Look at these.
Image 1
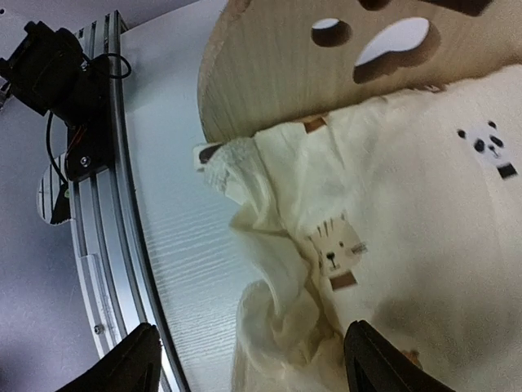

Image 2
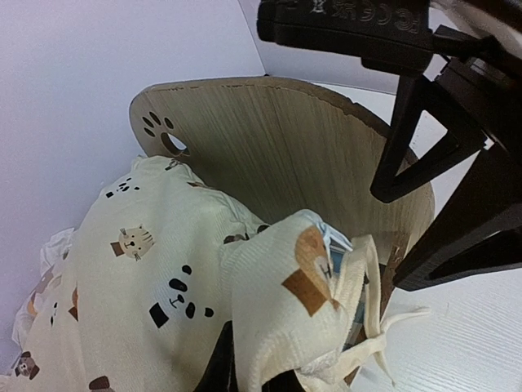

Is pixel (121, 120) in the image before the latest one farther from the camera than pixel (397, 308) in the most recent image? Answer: Yes.
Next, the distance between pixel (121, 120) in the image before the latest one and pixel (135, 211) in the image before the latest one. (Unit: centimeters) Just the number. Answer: 12.6
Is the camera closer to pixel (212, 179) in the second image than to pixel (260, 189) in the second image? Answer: No.
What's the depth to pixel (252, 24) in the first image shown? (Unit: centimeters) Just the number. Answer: 8.5
